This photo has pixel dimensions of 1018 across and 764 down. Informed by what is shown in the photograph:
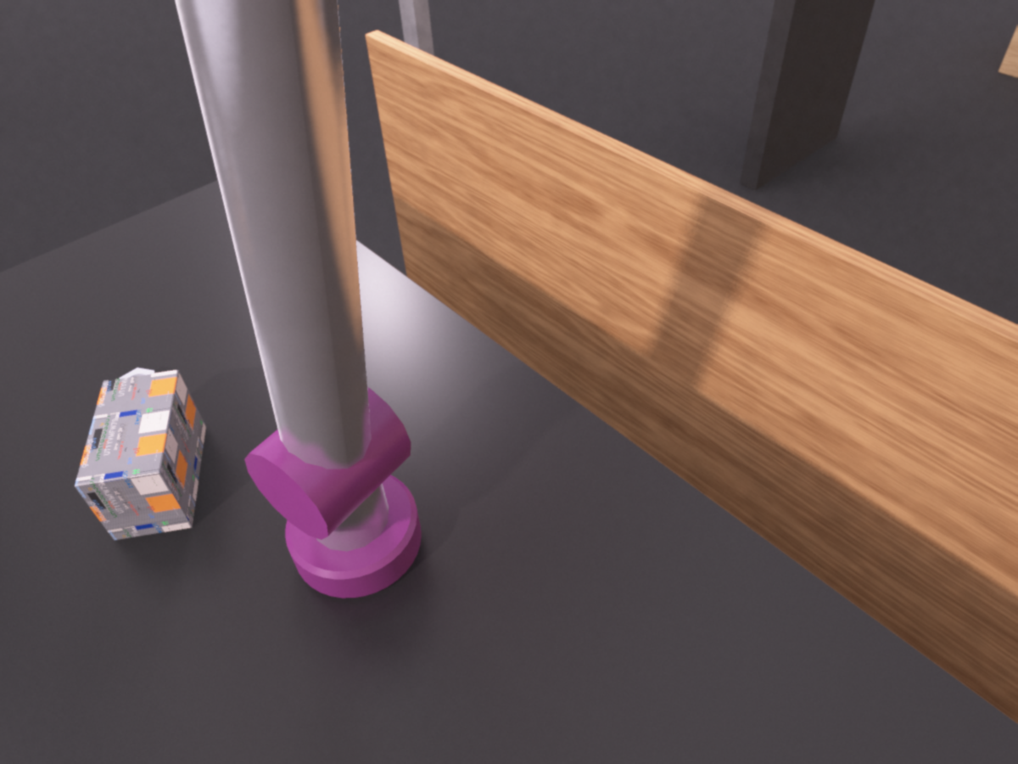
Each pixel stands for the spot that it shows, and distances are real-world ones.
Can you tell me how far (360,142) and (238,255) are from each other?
2359mm

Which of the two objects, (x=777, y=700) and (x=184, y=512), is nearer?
(x=777, y=700)

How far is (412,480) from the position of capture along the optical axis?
66.1 centimetres

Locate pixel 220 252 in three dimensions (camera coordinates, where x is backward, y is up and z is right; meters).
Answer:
(-0.905, 0.151, -0.336)

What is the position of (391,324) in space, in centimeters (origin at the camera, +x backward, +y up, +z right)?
(-80.3, 5.9, -12.2)

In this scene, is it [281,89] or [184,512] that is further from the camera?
[184,512]

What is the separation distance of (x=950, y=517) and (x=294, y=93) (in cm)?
70.2

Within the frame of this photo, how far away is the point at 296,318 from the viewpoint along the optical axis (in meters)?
0.389

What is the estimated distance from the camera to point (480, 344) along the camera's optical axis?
77.6 centimetres

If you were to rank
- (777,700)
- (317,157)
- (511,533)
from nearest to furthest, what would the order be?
(317,157) → (777,700) → (511,533)

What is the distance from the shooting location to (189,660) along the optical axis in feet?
1.824

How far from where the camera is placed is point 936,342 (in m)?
0.647

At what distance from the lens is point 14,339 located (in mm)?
812

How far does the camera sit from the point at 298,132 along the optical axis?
31.0cm

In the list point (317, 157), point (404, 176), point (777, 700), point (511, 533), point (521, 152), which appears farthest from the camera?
point (404, 176)

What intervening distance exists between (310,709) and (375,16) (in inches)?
133.18

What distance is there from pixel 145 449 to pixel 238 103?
0.385 m

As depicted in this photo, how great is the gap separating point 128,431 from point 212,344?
0.196 metres

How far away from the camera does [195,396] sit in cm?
74.2

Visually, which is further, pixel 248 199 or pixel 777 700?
pixel 777 700

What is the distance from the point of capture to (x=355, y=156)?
2.521 m

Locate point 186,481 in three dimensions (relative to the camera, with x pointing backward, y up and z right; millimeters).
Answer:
(-638, -82, -266)

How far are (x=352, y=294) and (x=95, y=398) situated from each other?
471mm
